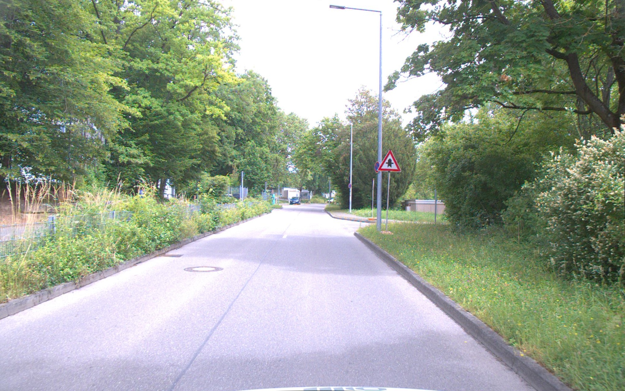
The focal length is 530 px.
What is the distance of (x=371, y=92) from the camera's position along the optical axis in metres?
59.9

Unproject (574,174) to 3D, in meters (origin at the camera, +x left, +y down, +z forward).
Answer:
(-3.95, -0.27, 8.08)

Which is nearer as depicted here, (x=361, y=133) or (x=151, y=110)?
(x=151, y=110)

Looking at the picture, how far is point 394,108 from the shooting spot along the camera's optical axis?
5992cm

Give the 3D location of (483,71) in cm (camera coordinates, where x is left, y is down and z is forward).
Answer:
(-354, -246, 1121)

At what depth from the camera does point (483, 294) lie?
6921mm

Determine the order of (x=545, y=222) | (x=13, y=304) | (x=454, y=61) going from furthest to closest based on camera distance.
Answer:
(x=454, y=61) → (x=545, y=222) → (x=13, y=304)

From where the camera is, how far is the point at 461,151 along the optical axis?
19.4m

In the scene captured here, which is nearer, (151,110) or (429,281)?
(429,281)

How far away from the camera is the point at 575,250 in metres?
8.51

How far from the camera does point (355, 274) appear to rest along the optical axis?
1029 centimetres

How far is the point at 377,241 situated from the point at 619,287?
8.74 meters

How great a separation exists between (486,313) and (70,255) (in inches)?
248

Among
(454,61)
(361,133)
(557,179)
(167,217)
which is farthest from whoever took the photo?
(361,133)

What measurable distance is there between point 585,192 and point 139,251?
8.82m

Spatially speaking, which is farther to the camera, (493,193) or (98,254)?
(493,193)

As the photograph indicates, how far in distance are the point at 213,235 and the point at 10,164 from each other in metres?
9.36

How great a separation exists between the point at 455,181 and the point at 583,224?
475 inches

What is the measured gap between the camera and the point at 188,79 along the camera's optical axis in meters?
32.8

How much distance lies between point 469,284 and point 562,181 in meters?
2.49

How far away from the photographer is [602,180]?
23.3ft

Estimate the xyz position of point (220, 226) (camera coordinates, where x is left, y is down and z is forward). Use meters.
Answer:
(3.73, 1.25, 20.11)

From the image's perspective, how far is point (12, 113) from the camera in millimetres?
18479
